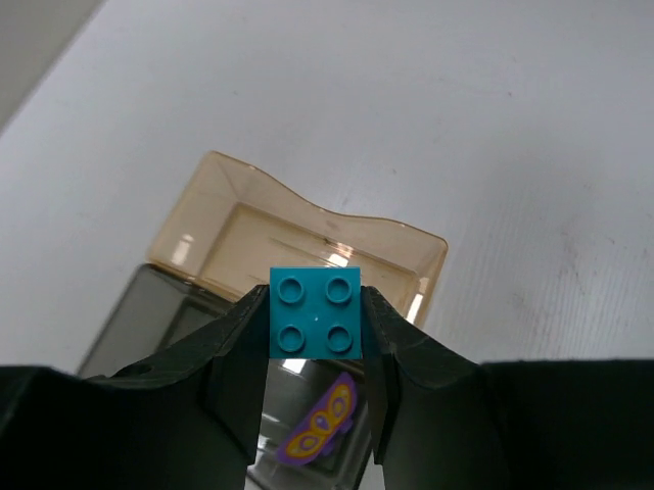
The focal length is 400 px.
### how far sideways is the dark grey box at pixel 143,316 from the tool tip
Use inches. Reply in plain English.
About 4.3 in to the left, I think.

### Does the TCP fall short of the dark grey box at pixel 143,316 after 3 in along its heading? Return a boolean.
false

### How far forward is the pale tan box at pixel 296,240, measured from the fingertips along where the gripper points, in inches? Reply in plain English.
4.4 in or so.

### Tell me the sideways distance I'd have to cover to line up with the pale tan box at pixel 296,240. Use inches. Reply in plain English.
Just about 0.7 in to the left.

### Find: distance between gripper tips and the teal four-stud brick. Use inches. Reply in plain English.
It measures 0.6 in.

